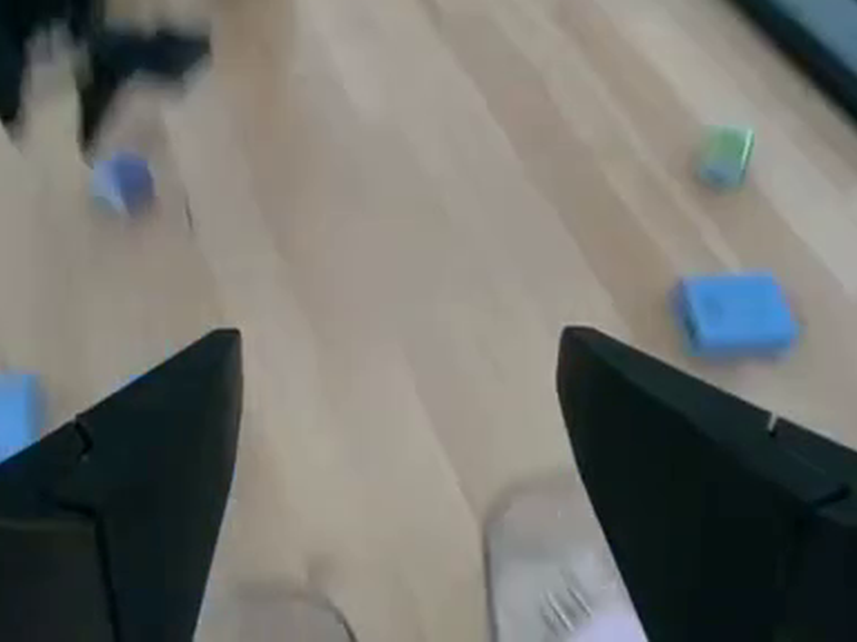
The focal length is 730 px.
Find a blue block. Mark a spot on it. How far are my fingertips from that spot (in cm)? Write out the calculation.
Where the fingertips would meet: at (410, 360), depth ≈ 10.9 cm
Blue block: at (733, 310), depth ≈ 42.5 cm
Forward = object depth - fingertip depth = 42.5 - 10.9 = 31.6 cm
Right of the fingertips ≈ 22.1 cm
Down from the fingertips ≈ 2.5 cm
Total distance = sqrt(forward^2 + right^2 + down^2) = sqrt(31.6^2 + 22.1^2 + 2.5^2) = 38.6 cm
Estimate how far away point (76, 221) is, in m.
0.515
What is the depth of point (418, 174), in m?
0.524
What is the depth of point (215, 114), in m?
0.566
